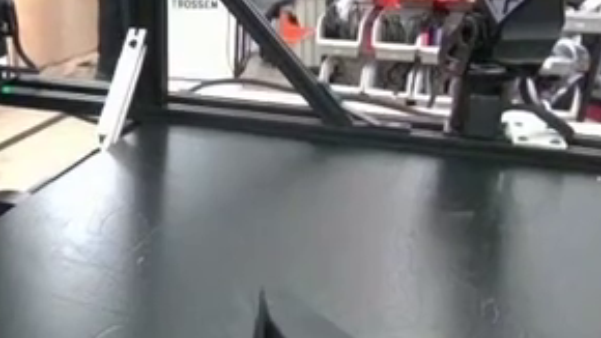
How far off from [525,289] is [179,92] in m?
0.496

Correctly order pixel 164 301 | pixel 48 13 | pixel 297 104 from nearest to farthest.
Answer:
1. pixel 164 301
2. pixel 297 104
3. pixel 48 13

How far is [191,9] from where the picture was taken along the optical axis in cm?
381.3

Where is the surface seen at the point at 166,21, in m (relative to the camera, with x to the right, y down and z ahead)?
(-0.155, -0.169, 0.766)

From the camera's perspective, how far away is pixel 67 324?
0.385 meters

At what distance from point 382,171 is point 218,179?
16.2cm

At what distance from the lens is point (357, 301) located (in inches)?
17.36

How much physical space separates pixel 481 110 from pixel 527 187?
0.106 metres

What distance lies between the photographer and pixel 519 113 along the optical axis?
76.5 centimetres

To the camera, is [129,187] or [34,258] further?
[129,187]

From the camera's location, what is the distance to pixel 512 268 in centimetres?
50.3

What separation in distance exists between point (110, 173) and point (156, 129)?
5.54 inches

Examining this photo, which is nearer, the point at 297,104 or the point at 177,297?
the point at 177,297

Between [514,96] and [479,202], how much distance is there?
0.614ft

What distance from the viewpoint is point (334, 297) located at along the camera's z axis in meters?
0.444

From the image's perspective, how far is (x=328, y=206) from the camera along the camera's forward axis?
581 millimetres

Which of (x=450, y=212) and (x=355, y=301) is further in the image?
(x=450, y=212)

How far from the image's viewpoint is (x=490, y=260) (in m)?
0.511

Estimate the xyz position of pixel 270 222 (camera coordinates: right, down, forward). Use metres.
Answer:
(-0.026, 0.043, 0.541)

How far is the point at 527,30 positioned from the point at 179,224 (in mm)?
378

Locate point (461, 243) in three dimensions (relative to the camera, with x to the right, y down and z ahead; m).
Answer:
(0.119, 0.057, 0.532)

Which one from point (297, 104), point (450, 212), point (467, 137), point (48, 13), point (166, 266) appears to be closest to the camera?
point (166, 266)

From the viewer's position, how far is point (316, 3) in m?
2.790
